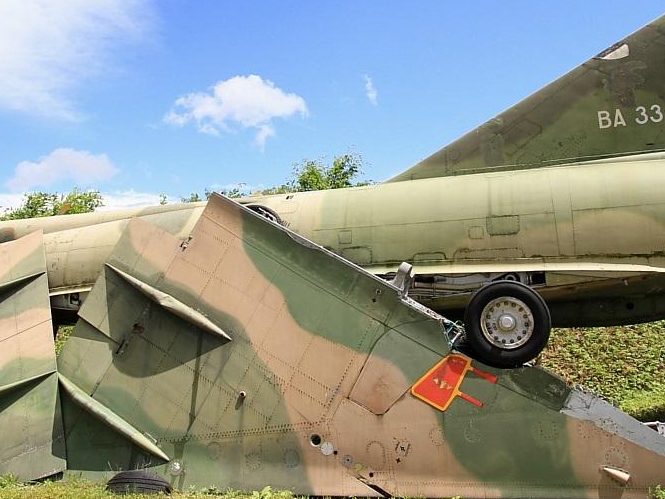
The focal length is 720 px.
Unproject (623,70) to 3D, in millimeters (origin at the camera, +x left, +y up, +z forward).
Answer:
(-3515, 2182, 8990)

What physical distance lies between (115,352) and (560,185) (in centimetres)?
523

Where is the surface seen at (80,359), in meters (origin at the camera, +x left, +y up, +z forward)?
(2.57, -1.12, 7.20)

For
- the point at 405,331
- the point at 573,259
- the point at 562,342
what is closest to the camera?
the point at 405,331

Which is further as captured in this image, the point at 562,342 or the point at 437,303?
the point at 562,342

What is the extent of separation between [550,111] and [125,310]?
5.69m

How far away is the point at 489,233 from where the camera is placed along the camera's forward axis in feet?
27.6

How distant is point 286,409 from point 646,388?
6.81 metres

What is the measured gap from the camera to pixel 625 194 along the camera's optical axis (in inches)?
321

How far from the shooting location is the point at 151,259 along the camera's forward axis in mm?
7191

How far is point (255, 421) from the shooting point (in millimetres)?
6539

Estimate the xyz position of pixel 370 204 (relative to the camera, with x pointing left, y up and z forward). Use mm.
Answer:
(-465, 572, 9144)

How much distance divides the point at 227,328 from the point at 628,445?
3.51 m

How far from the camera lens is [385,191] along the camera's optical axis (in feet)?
30.2

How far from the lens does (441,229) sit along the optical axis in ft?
28.2

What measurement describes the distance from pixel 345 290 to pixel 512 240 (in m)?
2.61

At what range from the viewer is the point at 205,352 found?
6.81m

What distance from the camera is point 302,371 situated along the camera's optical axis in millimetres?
6521

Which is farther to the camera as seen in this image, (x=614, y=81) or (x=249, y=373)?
(x=614, y=81)

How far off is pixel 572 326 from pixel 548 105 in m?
2.74

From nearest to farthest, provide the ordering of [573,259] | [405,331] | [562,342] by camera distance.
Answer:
[405,331] < [573,259] < [562,342]

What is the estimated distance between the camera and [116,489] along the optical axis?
250 inches

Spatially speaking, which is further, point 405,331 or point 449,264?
point 449,264
